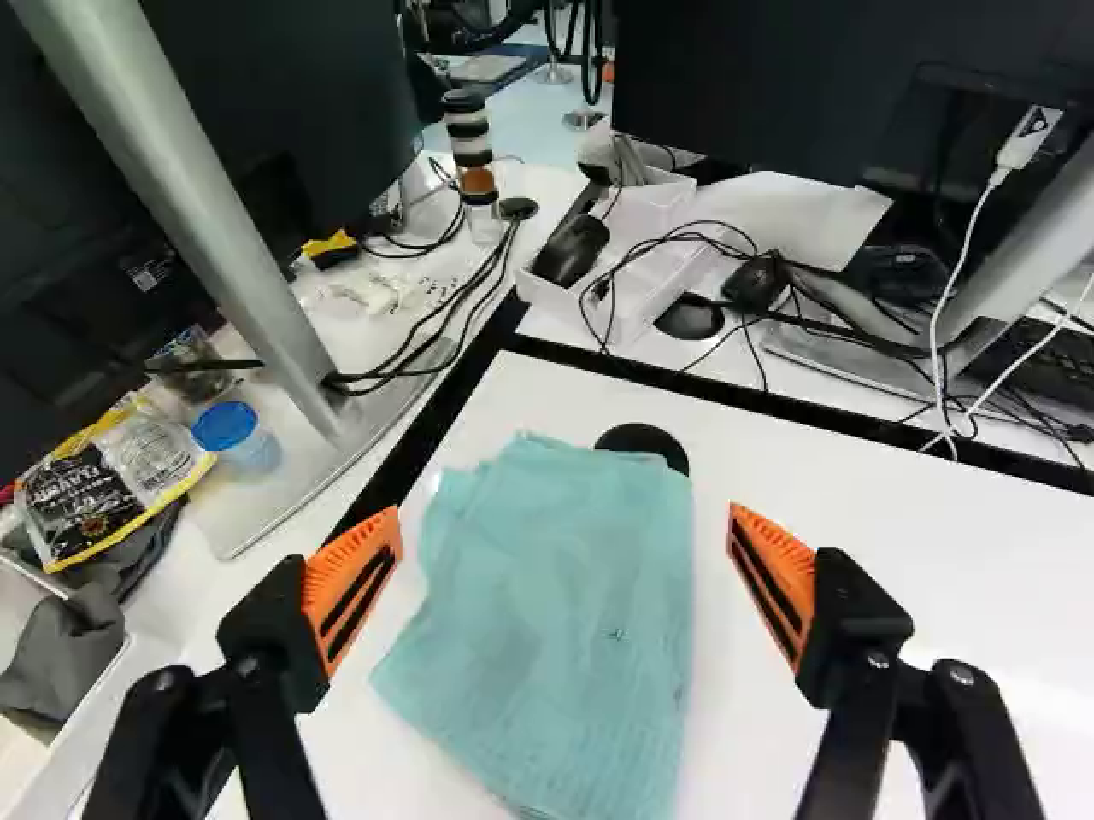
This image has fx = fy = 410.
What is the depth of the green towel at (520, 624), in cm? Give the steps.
Actual size ≈ 18.1 cm
Opposite edges: (419, 612), (689, 646)
Apparent size = √((689 − 419)² + (646 − 612)²) = 272 px
Depth = focal length × actual size / apparent size = 410 × 18.1 / 272 = 27.3 cm
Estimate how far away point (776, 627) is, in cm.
13.6
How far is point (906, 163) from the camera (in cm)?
36.3
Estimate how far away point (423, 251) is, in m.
0.65
